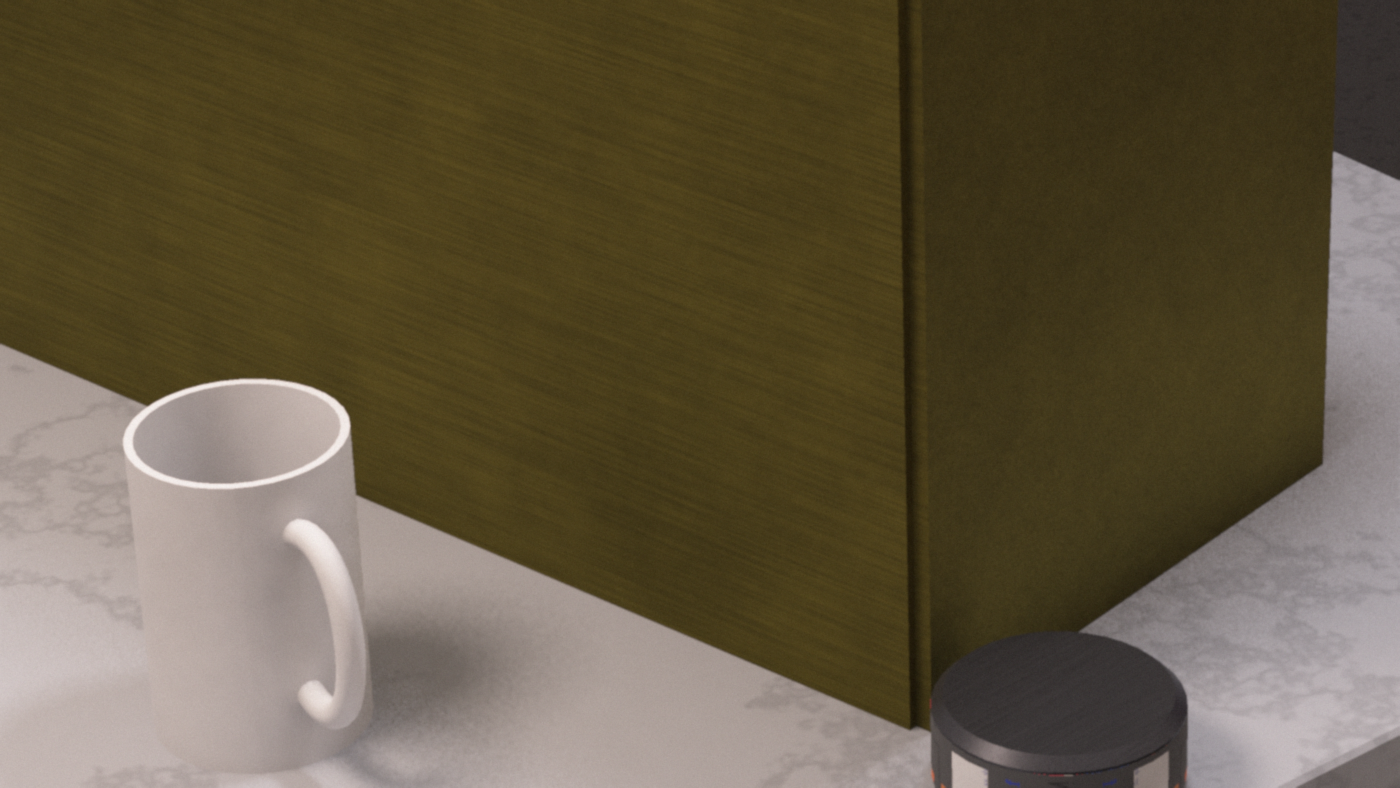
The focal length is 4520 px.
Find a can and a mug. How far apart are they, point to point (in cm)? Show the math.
Can: at (1059, 716), depth ≈ 148.1 cm
Mug: at (250, 574), depth ≈ 149.6 cm
Difference across the image ≈ 27.0 cm
Depth difference = 149.6 − 148.1 = 1.5 cm
Total distance = √(difference across the image² + depth difference²) = √(27.0² + 1.5²) = 27.0 cm
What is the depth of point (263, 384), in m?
1.543
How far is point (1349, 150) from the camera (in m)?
3.599
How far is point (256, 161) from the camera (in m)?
1.661
